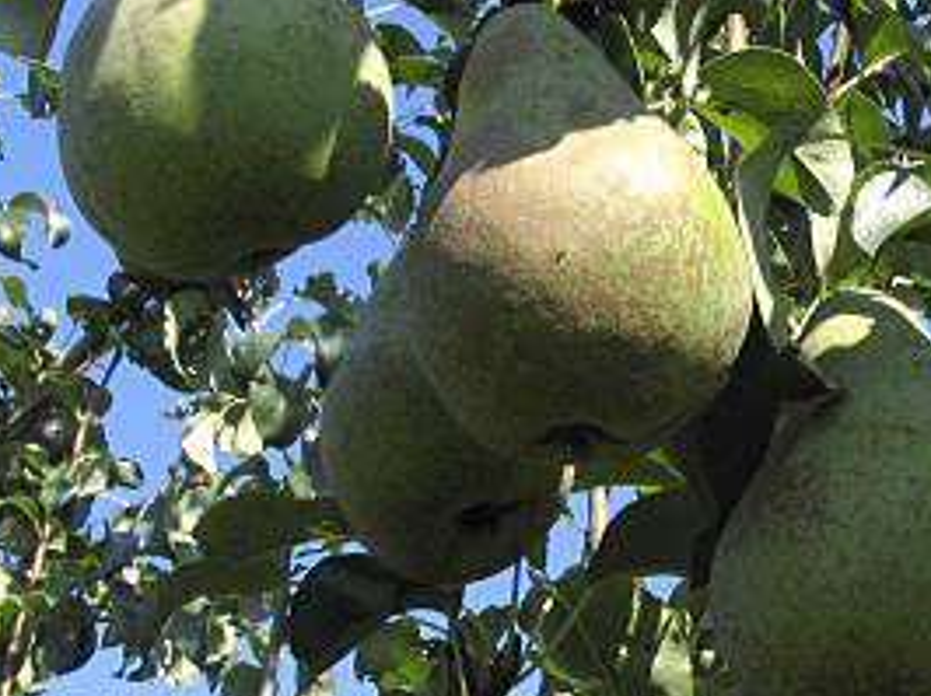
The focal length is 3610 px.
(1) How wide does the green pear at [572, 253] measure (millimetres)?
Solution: 70 millimetres
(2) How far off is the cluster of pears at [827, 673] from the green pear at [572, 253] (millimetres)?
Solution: 108 millimetres
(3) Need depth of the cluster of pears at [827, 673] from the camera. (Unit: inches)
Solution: 31.1 inches
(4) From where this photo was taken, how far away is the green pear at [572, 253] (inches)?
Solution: 30.3 inches
